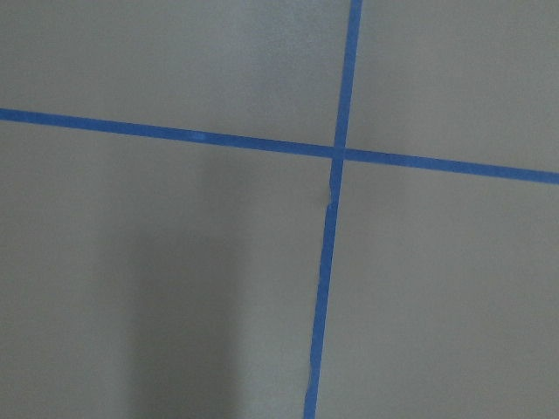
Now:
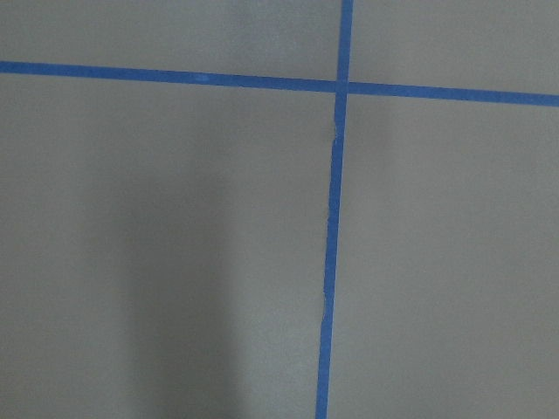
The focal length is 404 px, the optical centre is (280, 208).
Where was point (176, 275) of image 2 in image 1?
[159, 334]
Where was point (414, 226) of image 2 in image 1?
[406, 298]
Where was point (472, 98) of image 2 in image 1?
[469, 171]
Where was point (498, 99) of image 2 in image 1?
[496, 174]
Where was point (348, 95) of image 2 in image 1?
[345, 161]
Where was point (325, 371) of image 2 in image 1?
out of view
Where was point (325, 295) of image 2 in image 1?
[311, 364]
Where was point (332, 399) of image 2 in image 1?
out of view
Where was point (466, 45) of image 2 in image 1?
[466, 119]
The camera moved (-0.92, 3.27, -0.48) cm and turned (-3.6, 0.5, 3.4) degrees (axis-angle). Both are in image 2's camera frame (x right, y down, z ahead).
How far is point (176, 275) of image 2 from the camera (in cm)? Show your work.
Same point in image 1: (159, 334)
Lens distortion: small
With the camera's turn undone = (159, 334) rotated by (3.6, -0.5, -3.4) degrees = (164, 314)
Shift in y = 314 - 275 = 39 px
Pixels from centre = 314 - 208 = 106 px
Depth = (focal length * move down - pixels from centre * move ahead) / shift = (404 * 3.27 - 106 * (-0.48)) / 39 = (1321.08 - (-50.88)) / 39 = 1371.96 / 39 = 35.2 cm
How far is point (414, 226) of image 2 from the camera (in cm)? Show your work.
Same point in image 1: (406, 298)
Lens distortion: small
With the camera's turn undone = (406, 298) rotated by (3.6, -0.5, -3.4) degrees = (405, 264)
Shift in y = 264 - 226 = 38 px
Pixels from centre = 264 - 208 = 56 px
Depth = (focal length * move down - pixels from centre * move ahead) / shift = (404 * 3.27 - 56 * (-0.48)) / 38 = (1321.08 - (-26.88)) / 38 = 1347.96 / 38 = 35.5 cm
